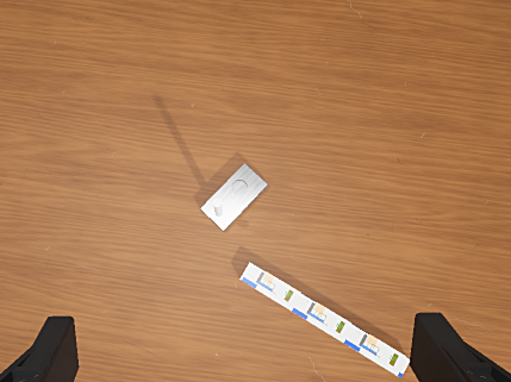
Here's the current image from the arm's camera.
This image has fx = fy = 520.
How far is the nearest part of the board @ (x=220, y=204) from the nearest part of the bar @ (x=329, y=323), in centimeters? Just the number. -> 3.7
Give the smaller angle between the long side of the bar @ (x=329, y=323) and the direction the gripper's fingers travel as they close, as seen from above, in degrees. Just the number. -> 32
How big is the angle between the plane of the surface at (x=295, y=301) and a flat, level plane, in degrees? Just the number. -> 0
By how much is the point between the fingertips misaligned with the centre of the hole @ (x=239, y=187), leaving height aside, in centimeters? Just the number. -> 11.2
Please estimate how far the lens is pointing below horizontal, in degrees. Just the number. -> 79
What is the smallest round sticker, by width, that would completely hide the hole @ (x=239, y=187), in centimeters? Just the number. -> 1.5
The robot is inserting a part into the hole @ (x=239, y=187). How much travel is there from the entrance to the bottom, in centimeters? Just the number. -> 0.5
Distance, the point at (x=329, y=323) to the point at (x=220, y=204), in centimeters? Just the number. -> 14.7
